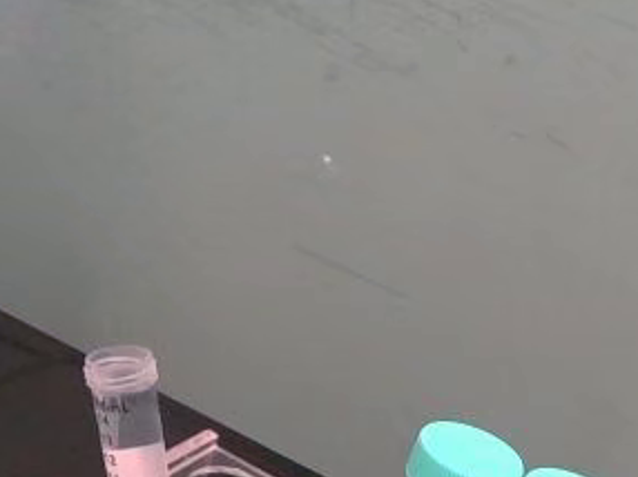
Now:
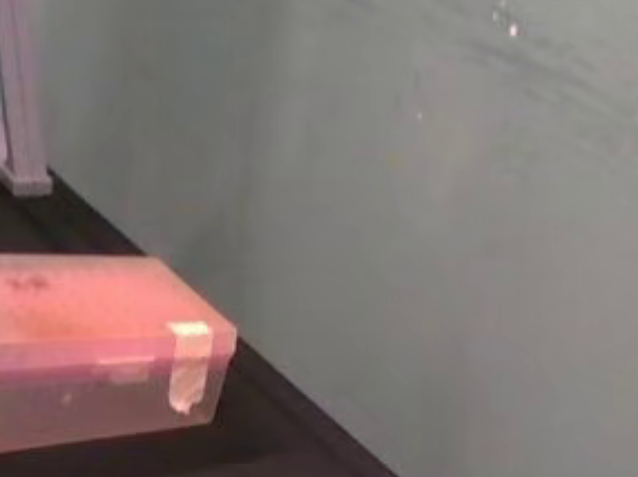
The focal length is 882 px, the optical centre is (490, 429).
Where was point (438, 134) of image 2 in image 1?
out of view
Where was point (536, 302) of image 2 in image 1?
[137, 159]
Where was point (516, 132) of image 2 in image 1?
out of view
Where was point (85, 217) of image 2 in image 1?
out of view
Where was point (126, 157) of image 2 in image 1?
out of view
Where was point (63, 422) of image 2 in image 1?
out of view
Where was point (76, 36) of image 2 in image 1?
out of view
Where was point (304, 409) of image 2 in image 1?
out of view
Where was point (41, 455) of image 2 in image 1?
out of view
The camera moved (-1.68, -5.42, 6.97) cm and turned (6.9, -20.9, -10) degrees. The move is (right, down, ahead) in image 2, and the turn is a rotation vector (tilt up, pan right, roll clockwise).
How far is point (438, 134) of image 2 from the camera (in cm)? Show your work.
Same point in image 1: out of view, so can't triangulate
Depth by eye ≈ 85.1 cm
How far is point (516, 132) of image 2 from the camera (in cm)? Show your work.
Same point in image 1: out of view, so can't triangulate
Depth by eye ≈ 79.7 cm
